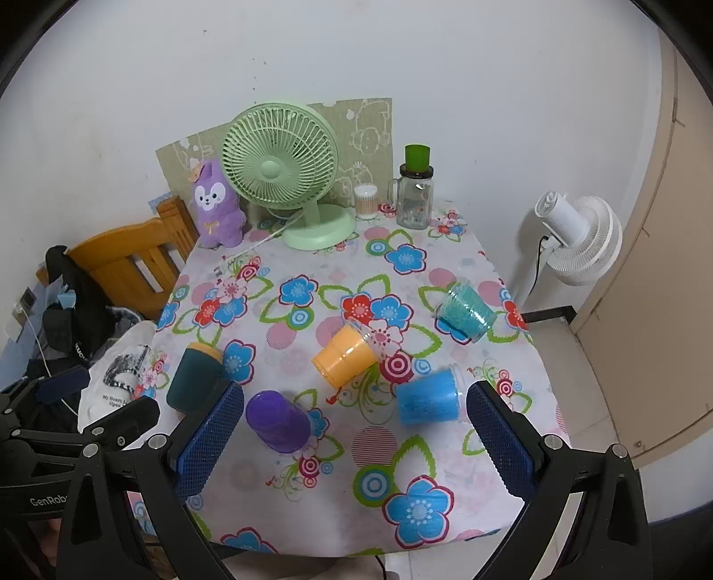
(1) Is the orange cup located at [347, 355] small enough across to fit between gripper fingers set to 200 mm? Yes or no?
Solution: yes
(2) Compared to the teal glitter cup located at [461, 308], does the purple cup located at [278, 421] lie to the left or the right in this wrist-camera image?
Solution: left
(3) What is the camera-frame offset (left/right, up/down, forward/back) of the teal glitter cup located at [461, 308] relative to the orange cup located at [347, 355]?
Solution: 167 mm to the right, 59 mm up, 34 mm forward
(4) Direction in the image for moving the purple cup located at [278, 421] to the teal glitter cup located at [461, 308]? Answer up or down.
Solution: up
